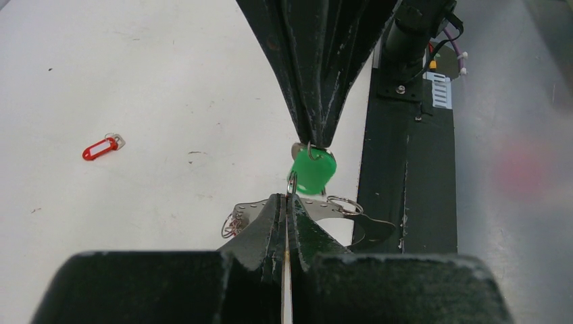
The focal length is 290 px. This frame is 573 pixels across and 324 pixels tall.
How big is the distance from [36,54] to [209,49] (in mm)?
294

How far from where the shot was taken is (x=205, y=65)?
477 mm

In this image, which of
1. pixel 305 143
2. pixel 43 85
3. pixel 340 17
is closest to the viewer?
pixel 340 17

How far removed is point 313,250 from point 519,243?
39.9cm

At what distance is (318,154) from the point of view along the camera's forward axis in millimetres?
145

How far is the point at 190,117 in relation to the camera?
0.435 meters

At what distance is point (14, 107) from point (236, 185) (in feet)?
1.219

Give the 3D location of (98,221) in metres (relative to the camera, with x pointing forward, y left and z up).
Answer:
(0.370, 0.244, -0.072)

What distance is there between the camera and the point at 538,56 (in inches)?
19.56

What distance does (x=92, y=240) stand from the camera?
360 mm

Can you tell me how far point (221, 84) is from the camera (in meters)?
0.461

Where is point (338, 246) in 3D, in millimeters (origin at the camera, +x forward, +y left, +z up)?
(83, -14, -23)

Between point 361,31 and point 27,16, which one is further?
point 27,16

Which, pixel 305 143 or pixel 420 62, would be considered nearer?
pixel 305 143

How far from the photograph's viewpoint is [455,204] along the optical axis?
380mm

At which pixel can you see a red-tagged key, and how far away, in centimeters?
[102,148], 40.8 centimeters

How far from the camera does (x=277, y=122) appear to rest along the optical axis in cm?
43.2

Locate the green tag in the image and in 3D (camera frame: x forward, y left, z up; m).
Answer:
(313, 171), at (0.153, -0.012, -0.003)

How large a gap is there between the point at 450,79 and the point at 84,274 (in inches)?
21.48

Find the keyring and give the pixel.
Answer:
[292, 183]
